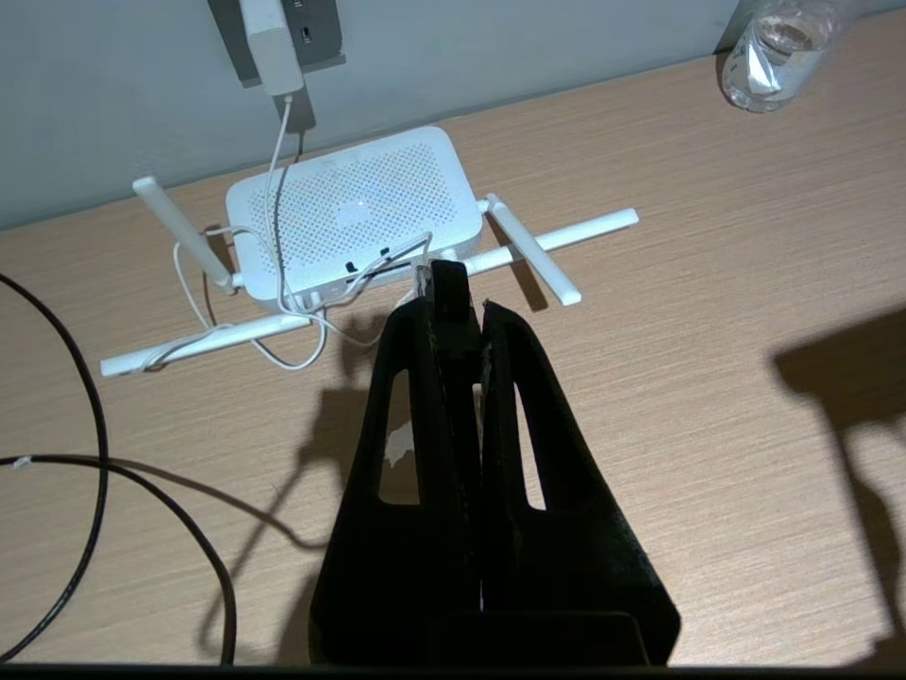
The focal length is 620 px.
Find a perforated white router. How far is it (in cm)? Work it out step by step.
Location: (378, 195)
Edges: (237, 255), (469, 186)
Size in the image = √((469 − 237)² + (255 − 186)²) = 242 px
True size ≈ 20.0 cm
Depth = focal length × true size / size in the image = 620 × 20.0 / 242 = 51.2 cm
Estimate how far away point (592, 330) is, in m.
0.50
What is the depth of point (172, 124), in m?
0.50
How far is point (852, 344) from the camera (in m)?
0.48
